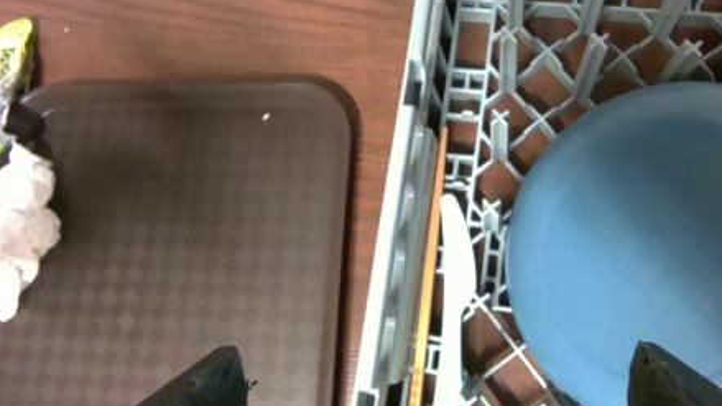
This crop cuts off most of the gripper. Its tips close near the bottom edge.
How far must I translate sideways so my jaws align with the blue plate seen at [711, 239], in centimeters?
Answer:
Something like 12.0 cm to the right.
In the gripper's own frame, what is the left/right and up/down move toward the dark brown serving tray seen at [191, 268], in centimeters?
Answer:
Move the gripper 18.9 cm to the left and 14.6 cm down.
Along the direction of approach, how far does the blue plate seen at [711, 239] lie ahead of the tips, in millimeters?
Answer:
That'd be 137 mm.
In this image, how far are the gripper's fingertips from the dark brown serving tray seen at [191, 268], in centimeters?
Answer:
It measures 36.0 cm.
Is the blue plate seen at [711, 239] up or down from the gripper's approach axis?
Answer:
To aim directly at the blue plate seen at [711, 239], the end effector must shift, in its own frame, down.
